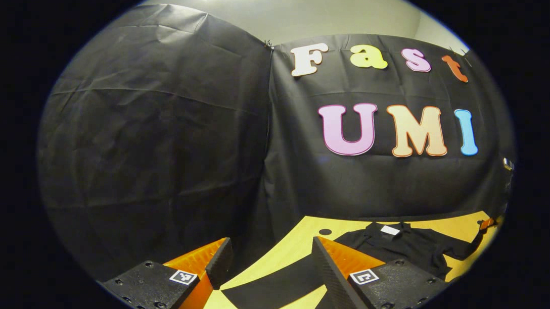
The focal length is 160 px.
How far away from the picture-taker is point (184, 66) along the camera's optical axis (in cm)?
44.7

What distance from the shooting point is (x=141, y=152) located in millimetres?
338

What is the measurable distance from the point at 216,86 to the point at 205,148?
30.3 cm

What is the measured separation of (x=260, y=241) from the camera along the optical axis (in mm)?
835

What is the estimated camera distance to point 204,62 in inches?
20.64

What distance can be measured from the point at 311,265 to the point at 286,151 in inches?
27.17

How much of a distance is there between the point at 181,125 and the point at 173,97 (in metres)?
0.121

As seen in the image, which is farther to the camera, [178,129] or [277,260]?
[178,129]

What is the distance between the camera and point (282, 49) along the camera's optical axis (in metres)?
0.895

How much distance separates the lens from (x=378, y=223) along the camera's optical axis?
506 millimetres

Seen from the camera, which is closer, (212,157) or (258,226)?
(212,157)

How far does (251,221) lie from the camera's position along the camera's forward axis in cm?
77.9

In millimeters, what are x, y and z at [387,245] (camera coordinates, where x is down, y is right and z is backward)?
(328, 370, -342)

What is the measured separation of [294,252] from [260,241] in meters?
0.530

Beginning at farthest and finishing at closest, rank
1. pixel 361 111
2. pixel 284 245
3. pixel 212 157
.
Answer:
pixel 361 111, pixel 212 157, pixel 284 245

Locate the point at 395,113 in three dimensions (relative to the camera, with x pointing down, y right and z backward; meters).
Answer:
(-0.253, 0.620, -0.630)

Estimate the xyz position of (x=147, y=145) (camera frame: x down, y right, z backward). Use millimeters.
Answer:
(-37, -370, -356)

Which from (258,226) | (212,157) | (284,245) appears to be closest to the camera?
(284,245)

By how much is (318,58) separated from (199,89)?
28.87 inches

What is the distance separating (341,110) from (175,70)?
0.789m

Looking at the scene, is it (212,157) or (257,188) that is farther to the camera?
(257,188)

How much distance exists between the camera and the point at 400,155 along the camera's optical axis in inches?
24.55

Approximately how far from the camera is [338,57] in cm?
74.2
